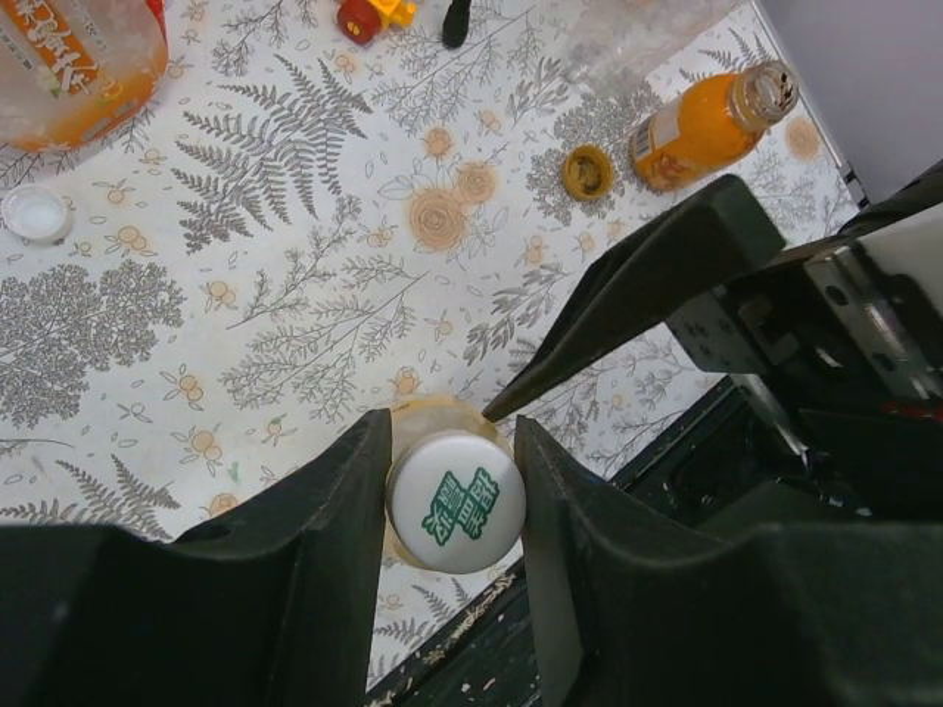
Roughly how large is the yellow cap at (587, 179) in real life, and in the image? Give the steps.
Actual span ≈ 4.1 cm
Edge pixels: (587, 145), (587, 199)
Span in the image = 199 − 145 = 54 px
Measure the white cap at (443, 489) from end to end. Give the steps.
Actual span ≈ 3.0 cm
Edge pixels: (406, 452), (506, 552)
Span in the image = √((506 − 406)² + (552 − 452)²) = 141 px
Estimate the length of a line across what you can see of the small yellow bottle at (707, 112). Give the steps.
Actual span ≈ 6.1 cm
Edge pixels: (692, 85), (736, 160)
Span in the image = √((736 − 692)² + (160 − 85)²) = 87 px
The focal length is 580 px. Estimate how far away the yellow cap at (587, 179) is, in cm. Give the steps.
Depth = focal length × actual span / span in the image = 580 × 4.1 / 54 = 44.0 cm
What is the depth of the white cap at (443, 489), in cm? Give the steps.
Depth = focal length × actual span / span in the image = 580 × 3.0 / 141 = 12.3 cm
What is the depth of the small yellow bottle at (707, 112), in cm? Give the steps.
Depth = focal length × actual span / span in the image = 580 × 6.1 / 87 = 40.7 cm
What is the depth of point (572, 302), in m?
0.23
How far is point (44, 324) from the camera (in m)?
0.33
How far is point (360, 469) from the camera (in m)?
0.10
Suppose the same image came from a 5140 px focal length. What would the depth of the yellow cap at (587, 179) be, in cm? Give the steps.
Depth = focal length × actual span / span in the image = 5140 × 4.1 / 54 = 390.3 cm
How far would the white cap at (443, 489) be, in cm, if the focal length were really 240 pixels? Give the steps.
Depth = focal length × actual span / span in the image = 240 × 3.0 / 141 = 5.1 cm
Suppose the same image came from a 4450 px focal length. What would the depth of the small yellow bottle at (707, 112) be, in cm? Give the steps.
Depth = focal length × actual span / span in the image = 4450 × 6.1 / 87 = 312.0 cm
